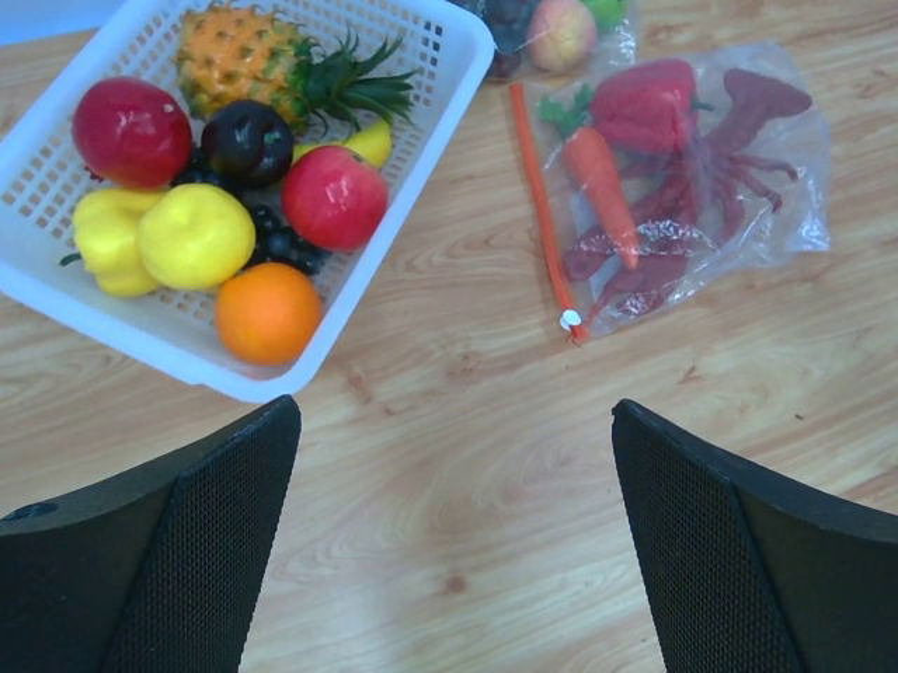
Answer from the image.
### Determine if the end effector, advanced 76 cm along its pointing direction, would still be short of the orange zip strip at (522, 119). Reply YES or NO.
NO.

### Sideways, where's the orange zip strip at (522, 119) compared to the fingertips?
Right 6.0 cm.

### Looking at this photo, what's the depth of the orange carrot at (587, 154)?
48.6 cm.

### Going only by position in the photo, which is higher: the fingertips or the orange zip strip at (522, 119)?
The orange zip strip at (522, 119).

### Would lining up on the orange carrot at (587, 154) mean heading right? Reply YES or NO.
YES.

